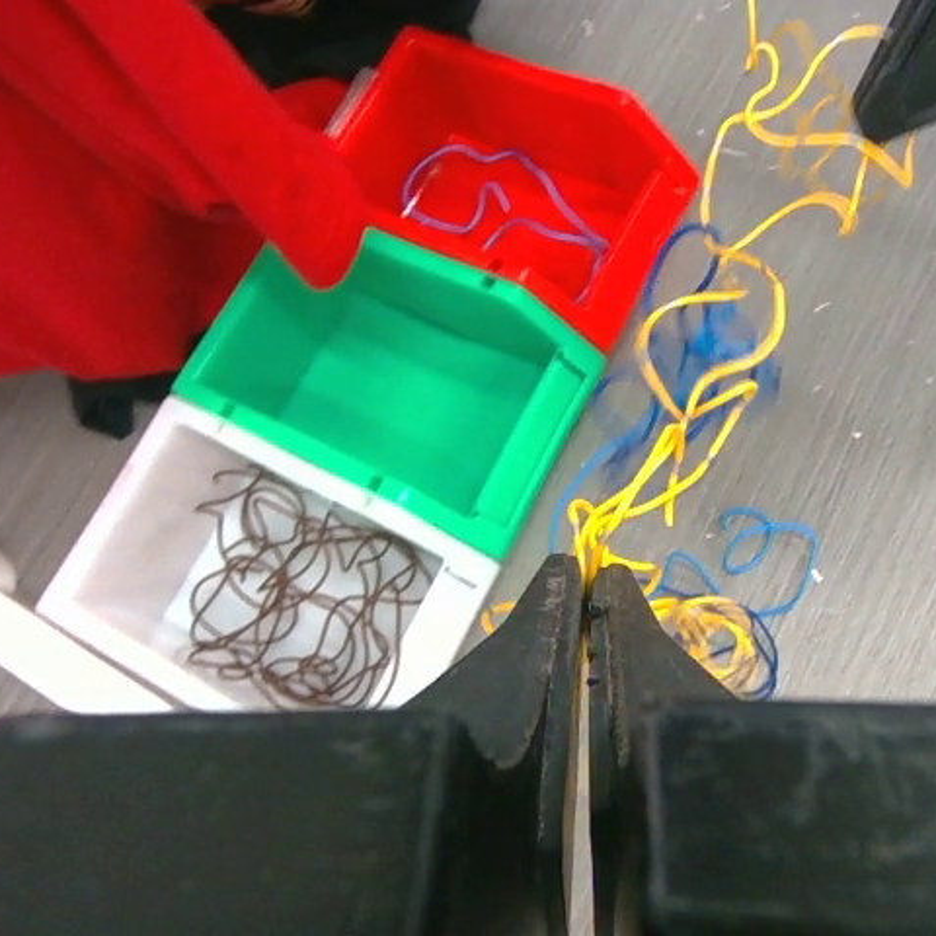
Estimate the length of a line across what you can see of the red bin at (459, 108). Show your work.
Real span ≈ 18.1 cm
Edge pixels: (369, 85), (660, 245)
Span in the image = sqrt((660 - 369)^2 + (245 - 85)^2) = 332 px
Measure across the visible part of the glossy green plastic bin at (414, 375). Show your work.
Real span ≈ 18.3 cm
Edge pixels: (240, 285), (559, 449)
Span in the image = sqrt((559 - 240)^2 + (449 - 285)^2) = 359 px
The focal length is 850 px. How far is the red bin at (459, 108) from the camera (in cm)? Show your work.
Depth = focal length * real span / span in the image = 850 * 18.1 / 332 = 46.3 cm
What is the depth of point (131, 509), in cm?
41.7
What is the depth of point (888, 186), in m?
0.485
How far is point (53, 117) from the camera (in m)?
0.300
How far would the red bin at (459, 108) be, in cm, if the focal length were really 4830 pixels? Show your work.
Depth = focal length * real span / span in the image = 4830 * 18.1 / 332 = 263.3 cm
